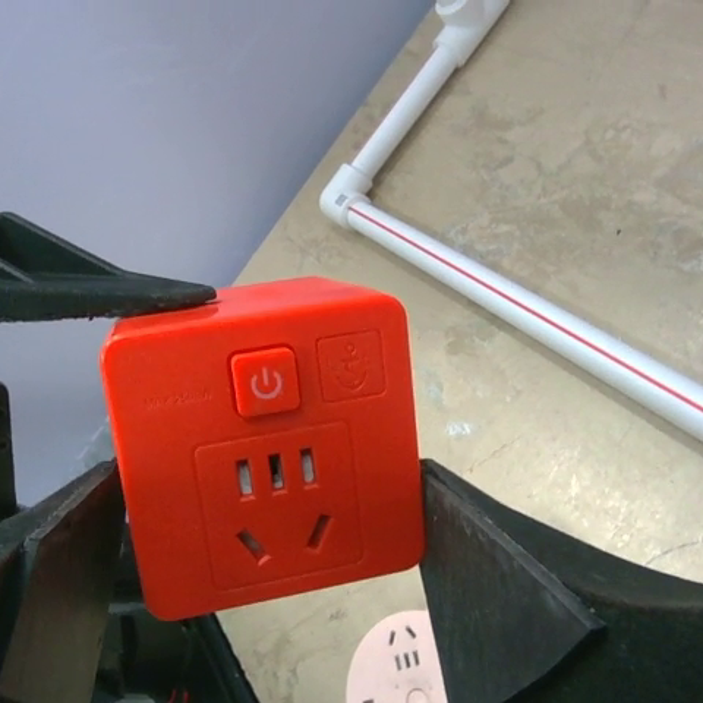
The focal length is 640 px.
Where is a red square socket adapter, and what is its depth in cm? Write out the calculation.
Pixel: (257, 381)
Edges: (119, 470), (413, 412)
Apparent size = √((413 − 119)² + (470 − 412)²) = 300 px
Physical size ≈ 5.7 cm
Depth = focal length × physical size ÷ apparent size = 640 × 5.7 ÷ 300 = 12.2 cm
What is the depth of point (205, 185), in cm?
64.6
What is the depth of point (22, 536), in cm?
9.4
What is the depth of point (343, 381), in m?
0.121
